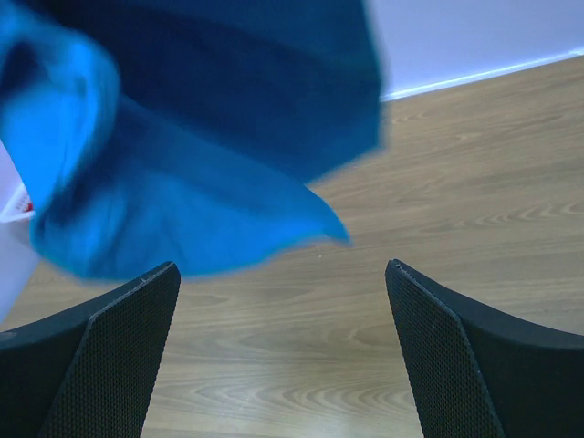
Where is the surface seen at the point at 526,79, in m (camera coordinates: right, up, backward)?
(0.378, 0.230, -0.576)

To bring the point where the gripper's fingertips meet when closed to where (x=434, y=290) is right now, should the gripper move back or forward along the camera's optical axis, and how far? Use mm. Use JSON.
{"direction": "back", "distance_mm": 42}

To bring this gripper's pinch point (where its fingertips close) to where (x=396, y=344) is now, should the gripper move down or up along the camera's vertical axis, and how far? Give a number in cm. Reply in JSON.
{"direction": "down", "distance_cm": 12.2}

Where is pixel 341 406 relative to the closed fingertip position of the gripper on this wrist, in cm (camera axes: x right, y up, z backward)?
(5.8, -18.5, -24.3)

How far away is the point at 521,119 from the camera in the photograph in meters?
0.532

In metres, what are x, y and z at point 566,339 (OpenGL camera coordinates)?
(0.051, -0.022, -0.067)

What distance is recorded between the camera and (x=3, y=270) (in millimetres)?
779

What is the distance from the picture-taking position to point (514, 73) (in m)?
0.595

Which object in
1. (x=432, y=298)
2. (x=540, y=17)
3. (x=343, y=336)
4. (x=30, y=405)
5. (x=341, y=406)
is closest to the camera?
(x=30, y=405)

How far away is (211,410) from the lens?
445 mm

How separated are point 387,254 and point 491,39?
415mm

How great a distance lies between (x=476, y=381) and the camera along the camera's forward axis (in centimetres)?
7.5

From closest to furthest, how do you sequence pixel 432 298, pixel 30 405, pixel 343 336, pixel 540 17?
pixel 30 405 → pixel 432 298 → pixel 343 336 → pixel 540 17

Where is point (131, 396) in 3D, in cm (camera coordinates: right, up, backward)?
(-4.9, -5.3, -10.6)

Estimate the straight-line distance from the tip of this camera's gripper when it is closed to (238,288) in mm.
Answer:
410

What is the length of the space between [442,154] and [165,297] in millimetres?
514

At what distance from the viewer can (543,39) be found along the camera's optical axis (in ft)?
1.899

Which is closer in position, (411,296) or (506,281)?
(411,296)

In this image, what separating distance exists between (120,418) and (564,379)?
4.16 inches

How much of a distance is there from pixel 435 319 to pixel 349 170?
52.0 centimetres

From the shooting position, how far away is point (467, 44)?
1.967ft

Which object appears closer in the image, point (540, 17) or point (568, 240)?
point (568, 240)

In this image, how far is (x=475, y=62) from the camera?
62.3 cm

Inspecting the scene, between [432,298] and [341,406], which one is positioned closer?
[432,298]

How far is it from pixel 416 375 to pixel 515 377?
56mm

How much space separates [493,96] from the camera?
1.911ft

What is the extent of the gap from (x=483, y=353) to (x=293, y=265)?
461 mm
